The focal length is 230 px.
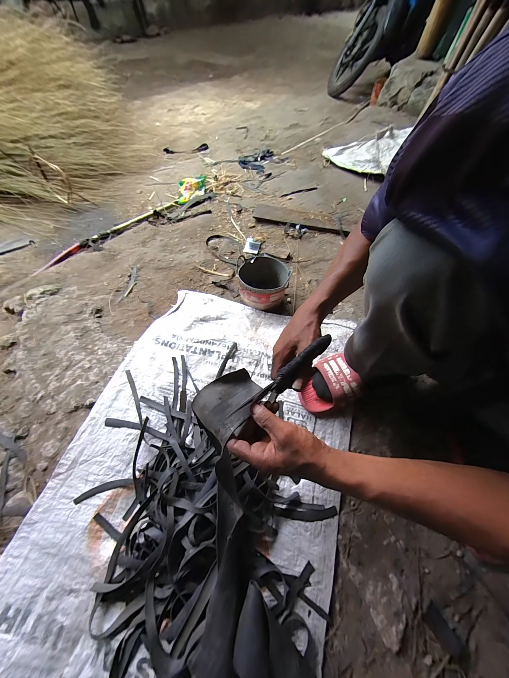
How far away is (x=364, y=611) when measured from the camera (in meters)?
0.38

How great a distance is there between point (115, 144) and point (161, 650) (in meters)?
1.86

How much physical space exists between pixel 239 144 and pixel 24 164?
3.595ft

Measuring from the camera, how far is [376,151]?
107.7 cm

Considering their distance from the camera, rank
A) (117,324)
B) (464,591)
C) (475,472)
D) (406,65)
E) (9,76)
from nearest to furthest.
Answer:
(475,472) → (464,591) → (117,324) → (9,76) → (406,65)

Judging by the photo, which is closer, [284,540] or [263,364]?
[284,540]

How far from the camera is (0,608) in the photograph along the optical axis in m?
0.36

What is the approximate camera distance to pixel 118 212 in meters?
1.03

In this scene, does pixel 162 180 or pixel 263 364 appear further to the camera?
pixel 162 180

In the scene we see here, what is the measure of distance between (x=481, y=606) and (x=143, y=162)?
1.96m

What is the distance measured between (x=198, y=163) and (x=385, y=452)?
160.4 centimetres

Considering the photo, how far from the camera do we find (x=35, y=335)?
60.2 centimetres

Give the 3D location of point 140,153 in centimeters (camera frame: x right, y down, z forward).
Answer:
(-64.2, -104.6, 127.8)

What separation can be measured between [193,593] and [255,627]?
4.24 inches

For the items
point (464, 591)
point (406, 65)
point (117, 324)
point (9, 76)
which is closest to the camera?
point (464, 591)

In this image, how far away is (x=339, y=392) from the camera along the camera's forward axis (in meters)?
0.48

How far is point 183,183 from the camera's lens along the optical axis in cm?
105.7

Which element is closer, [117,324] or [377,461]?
[377,461]

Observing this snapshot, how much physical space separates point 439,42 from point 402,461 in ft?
7.90

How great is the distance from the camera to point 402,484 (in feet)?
0.85

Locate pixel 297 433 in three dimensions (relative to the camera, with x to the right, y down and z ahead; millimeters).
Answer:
(56, 123, 293)

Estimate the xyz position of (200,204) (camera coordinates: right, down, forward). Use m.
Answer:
(-0.243, -0.610, 1.024)

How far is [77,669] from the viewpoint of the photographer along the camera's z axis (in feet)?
1.13
